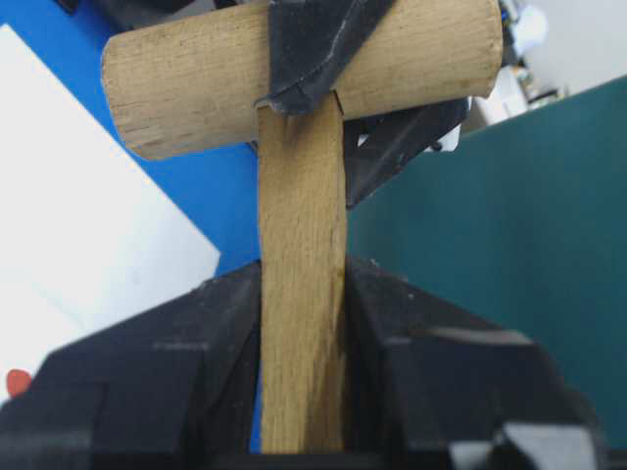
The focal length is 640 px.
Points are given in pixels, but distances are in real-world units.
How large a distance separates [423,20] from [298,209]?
0.048 m

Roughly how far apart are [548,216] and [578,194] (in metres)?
0.028

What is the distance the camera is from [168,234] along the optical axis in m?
0.469

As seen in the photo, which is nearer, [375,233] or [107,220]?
[107,220]

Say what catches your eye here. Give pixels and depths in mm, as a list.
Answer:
- squared handle [302, 245]: 141 mm

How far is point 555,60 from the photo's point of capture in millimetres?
1384

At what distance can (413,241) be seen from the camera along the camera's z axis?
22.10 inches

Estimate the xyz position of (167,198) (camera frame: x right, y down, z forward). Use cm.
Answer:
(-10.7, -3.5, 47.8)

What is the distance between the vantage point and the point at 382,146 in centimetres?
15.2

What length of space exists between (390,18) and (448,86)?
19 millimetres

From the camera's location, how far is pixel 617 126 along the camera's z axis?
50.7 centimetres

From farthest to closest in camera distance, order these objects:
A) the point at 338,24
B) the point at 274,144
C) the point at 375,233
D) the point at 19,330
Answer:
the point at 375,233
the point at 19,330
the point at 274,144
the point at 338,24

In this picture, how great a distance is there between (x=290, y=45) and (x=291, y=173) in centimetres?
3.5

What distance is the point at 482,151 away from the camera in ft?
1.896

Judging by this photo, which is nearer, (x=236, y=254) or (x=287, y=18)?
(x=287, y=18)

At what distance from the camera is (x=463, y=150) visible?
59.2cm

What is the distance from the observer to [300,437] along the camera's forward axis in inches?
4.92

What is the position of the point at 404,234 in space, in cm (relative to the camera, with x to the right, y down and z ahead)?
(8.5, -0.9, 57.3)
